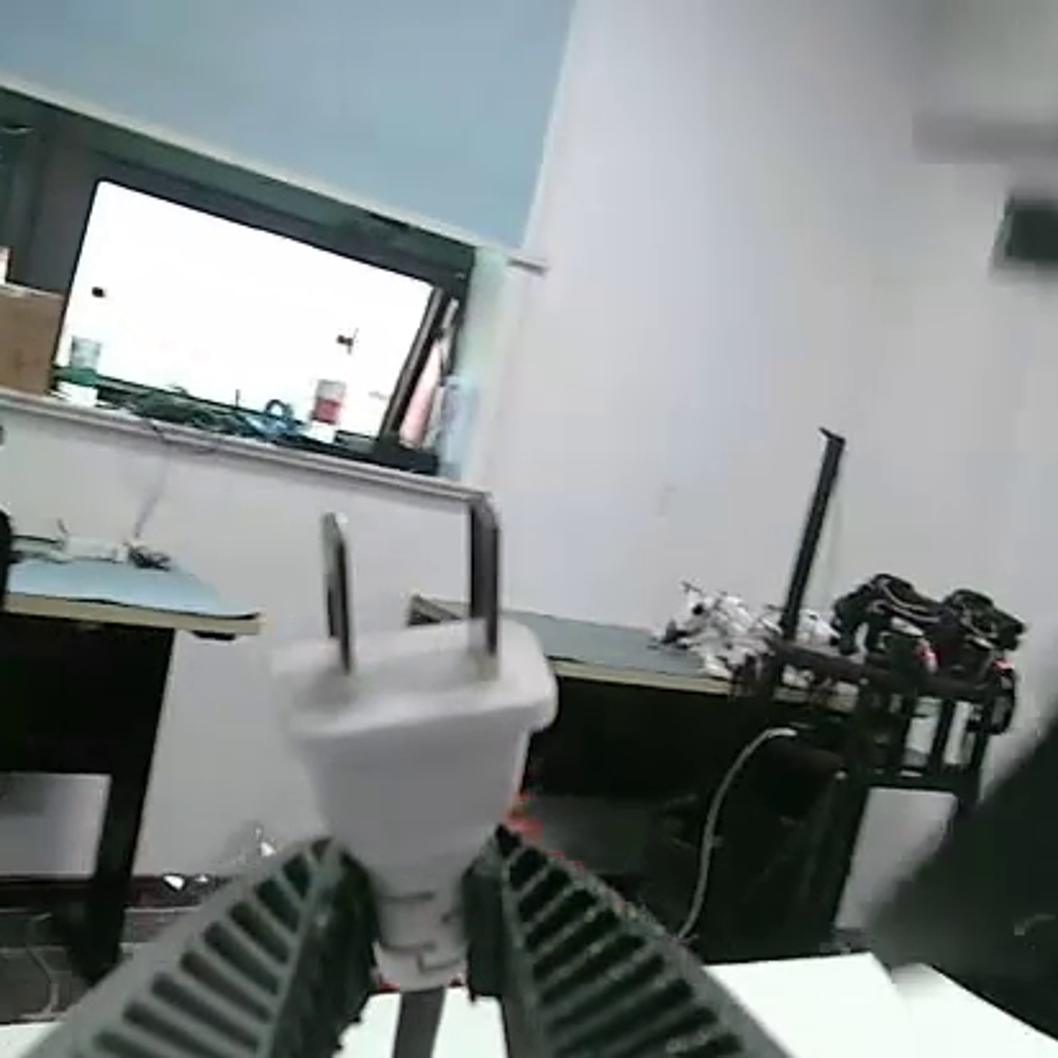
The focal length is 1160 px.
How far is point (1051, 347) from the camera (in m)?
2.478
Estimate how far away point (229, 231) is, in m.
2.142
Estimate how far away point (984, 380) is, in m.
2.585
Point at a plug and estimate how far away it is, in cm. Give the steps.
Pixel: (413, 723)
Endpoints: (311, 778), (554, 690)
Apparent span = √((554 - 311)² + (778 - 690)²) = 258 px
Physical span ≈ 2.4 cm
Distance = focal length · physical span / apparent span = 1160 · 2.4 / 258 = 10.8 cm
